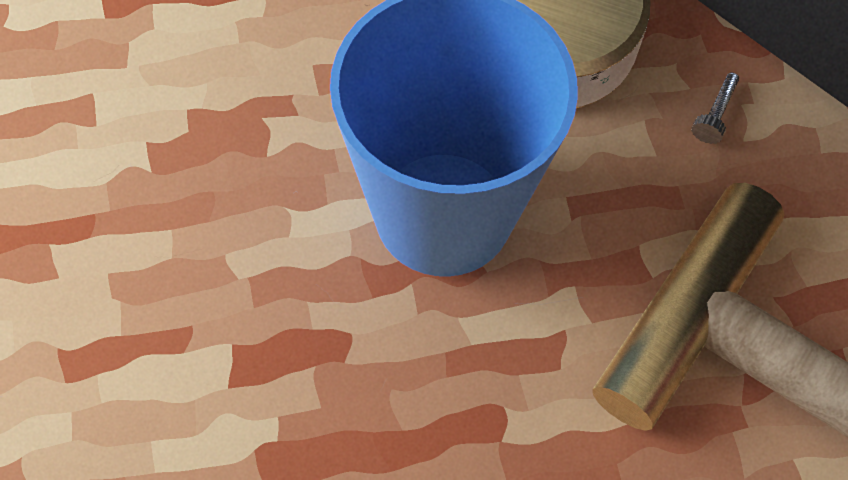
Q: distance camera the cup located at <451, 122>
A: 0.431 metres
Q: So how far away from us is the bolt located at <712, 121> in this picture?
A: 0.448 metres
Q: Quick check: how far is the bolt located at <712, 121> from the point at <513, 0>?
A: 0.130 metres
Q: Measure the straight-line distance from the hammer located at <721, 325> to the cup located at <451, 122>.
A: 0.138 metres
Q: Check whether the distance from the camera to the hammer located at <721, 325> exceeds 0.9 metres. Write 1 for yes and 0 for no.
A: 0
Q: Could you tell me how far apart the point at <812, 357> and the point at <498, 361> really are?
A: 0.122 metres
